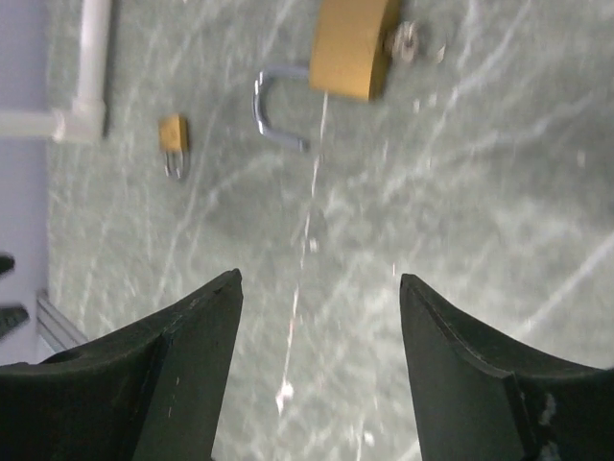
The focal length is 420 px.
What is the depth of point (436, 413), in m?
0.09
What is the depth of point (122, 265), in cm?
49.1
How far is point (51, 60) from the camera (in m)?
0.56
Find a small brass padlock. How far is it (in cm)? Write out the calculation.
Position in the image: (173, 127)
Opposite edges: (172, 116), (177, 179)
Size in the image = sqrt((177 - 172)^2 + (179 - 116)^2) = 63 px
Physical size ≈ 6.0 cm
Depth = focal length * physical size / size in the image = 420 * 6.0 / 63 = 40.0 cm
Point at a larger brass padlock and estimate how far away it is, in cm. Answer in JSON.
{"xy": [351, 60], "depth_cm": 25.3}
